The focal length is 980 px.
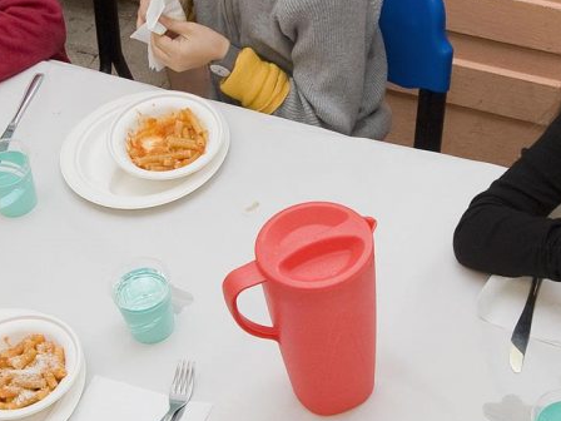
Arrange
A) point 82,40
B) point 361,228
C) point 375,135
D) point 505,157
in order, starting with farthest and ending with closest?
point 82,40 → point 505,157 → point 375,135 → point 361,228

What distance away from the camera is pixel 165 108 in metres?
1.79

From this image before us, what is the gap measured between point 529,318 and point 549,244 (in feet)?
0.36

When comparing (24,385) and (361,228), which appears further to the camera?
(24,385)

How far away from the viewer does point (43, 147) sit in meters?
1.78

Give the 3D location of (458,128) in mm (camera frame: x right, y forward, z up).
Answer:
(548, 3004, 251)

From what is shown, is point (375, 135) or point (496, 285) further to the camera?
point (375, 135)

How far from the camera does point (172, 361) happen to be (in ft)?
4.59

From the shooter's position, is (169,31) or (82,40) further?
(82,40)

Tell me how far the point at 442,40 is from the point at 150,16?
1.84 ft

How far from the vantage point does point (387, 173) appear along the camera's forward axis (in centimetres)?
162

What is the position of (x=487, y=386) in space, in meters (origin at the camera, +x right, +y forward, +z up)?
(0.28, 1.30, -0.24)

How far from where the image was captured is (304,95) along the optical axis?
1.89 meters

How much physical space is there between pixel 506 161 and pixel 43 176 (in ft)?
5.56

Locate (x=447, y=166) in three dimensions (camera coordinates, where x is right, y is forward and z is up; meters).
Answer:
(0.28, 1.63, 0.07)

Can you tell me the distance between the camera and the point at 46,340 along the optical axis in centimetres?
144

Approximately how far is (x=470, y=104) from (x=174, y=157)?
1.44 m

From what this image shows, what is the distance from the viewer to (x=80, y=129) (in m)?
1.79

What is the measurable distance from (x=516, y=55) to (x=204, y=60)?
115 cm

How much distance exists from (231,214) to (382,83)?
541mm

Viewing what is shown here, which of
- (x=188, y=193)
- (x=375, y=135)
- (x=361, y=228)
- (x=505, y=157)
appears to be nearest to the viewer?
(x=361, y=228)

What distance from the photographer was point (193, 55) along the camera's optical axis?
1879 millimetres

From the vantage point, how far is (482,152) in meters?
3.02
